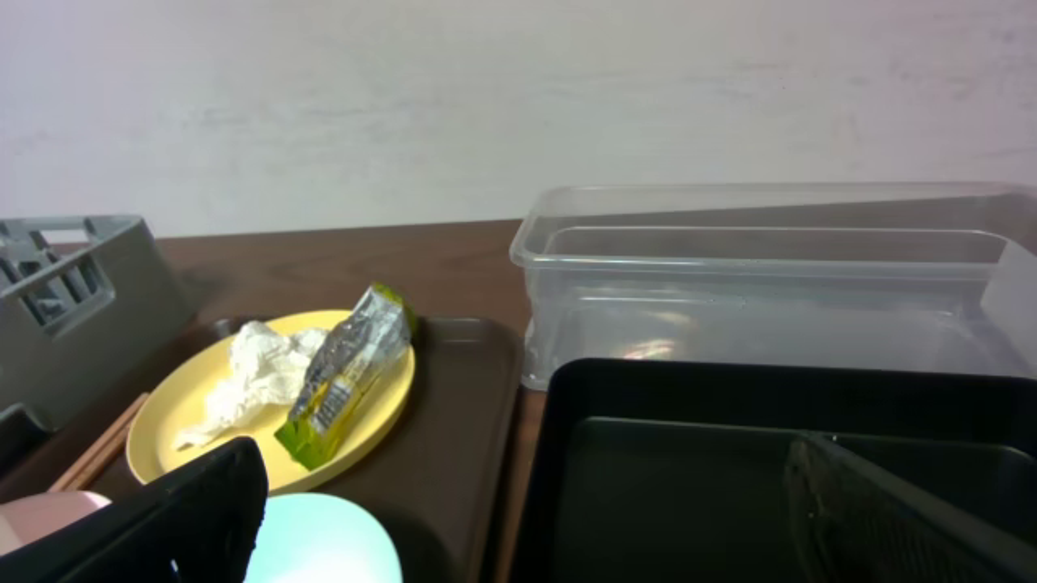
the wrapper broader than 9 centimeters
Answer yes or no.
No

I need the length of the wrapper. Measure in centimetres.
12.3

What is the depth value of the wrapper, in centimetres?
32.7

Distance between the black tray at pixel [695, 470] and the wrapper at pixel [345, 376] please
Measure in centimetres.
21.4

Pick the nearer of the black tray and the plate.
black tray

